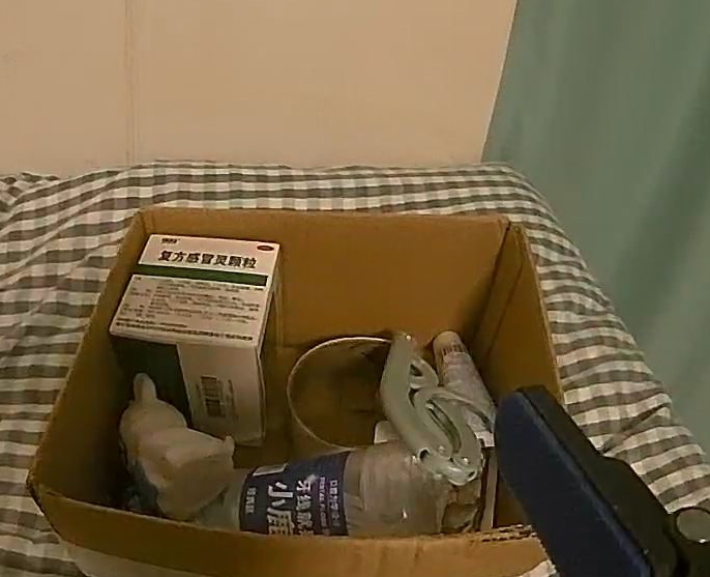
The point at (476, 391) is at a depth of 13 inches.
Measured from the camera, the closer of the point at (336, 285) and the point at (207, 396) is the point at (207, 396).
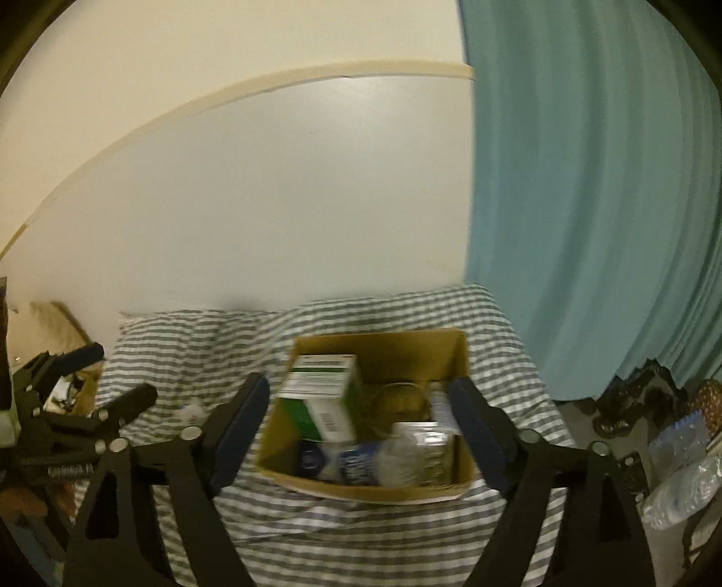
The point at (281, 500) is at a depth of 10 inches.
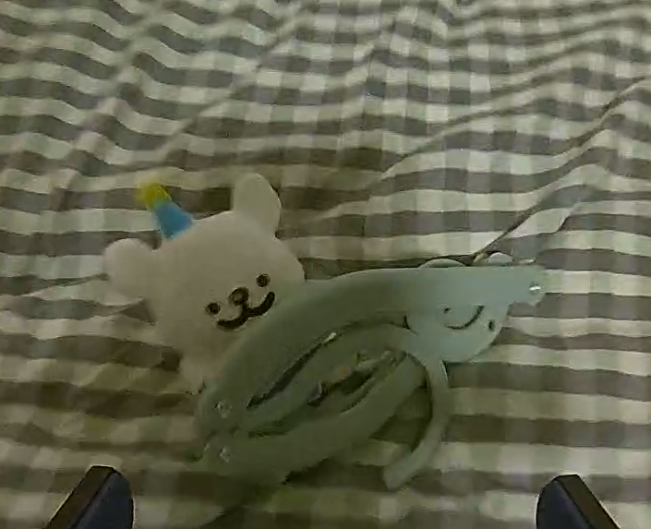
The point at (633, 54) is at a depth of 9 inches.
